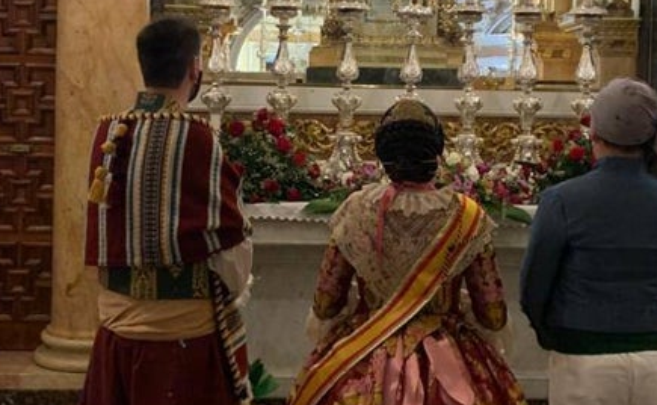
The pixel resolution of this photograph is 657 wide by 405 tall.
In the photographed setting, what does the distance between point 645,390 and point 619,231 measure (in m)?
0.45

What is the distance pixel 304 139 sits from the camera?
6751mm

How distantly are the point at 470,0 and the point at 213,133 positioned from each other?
2958 mm

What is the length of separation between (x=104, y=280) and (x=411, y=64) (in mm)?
3089

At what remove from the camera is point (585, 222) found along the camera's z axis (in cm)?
291

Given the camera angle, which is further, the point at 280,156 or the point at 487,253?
the point at 280,156

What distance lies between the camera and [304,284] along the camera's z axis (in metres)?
5.69

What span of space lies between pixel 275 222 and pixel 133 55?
1351 millimetres

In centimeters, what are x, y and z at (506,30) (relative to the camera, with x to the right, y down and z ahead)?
(130, -125, 753)

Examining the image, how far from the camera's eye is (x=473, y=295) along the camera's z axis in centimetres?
311

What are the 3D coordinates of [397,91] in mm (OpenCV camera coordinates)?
(467, -746, 6925)

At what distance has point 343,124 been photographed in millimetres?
5700

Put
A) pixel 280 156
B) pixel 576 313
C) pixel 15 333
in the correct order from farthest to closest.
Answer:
pixel 15 333, pixel 280 156, pixel 576 313

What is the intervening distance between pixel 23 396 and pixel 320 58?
9.82ft

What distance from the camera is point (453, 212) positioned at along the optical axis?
303 cm

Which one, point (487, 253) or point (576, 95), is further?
point (576, 95)

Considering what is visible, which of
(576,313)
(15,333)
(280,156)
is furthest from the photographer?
(15,333)

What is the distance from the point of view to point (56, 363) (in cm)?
571

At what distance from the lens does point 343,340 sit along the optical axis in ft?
10.1

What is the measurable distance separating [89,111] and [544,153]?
8.82ft

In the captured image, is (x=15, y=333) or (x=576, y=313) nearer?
(x=576, y=313)

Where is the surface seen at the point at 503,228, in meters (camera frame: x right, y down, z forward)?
(0.91, 0.14, 5.33)

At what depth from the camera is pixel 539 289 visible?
119 inches
